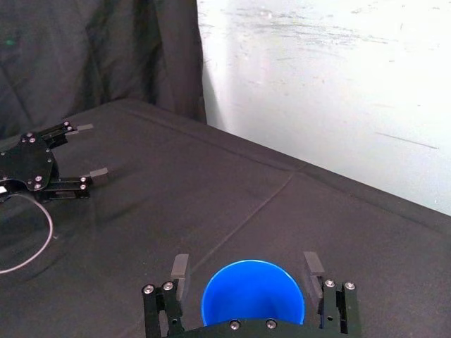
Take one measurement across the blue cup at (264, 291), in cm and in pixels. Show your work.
Real size ≈ 6.7 cm
Edges: (203, 293), (300, 291)
Apparent size = √((300 − 203)² + (293 − 291)²) = 97 px
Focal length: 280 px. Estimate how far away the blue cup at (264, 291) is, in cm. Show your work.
Distance = focal length × real size / apparent size = 280 × 6.7 / 97 = 19.3 cm
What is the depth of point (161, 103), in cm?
83.6
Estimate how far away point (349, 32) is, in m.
0.570
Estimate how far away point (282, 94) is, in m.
0.761
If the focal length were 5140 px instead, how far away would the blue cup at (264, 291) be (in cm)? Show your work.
Distance = focal length × real size / apparent size = 5140 × 6.7 / 97 = 355.0 cm
